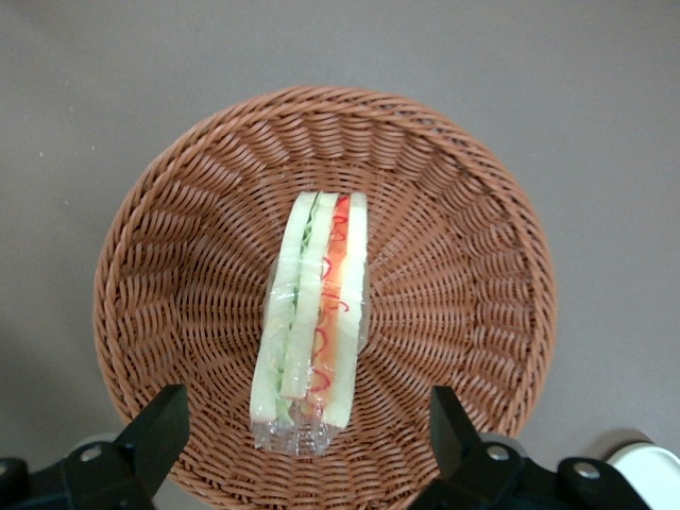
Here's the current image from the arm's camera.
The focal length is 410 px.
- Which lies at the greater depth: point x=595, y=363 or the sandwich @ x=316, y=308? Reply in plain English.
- I'd go with point x=595, y=363.
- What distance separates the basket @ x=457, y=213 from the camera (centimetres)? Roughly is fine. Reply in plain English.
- That's 29 cm.
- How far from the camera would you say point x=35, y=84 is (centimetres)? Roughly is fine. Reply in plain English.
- Estimated at 28 cm.
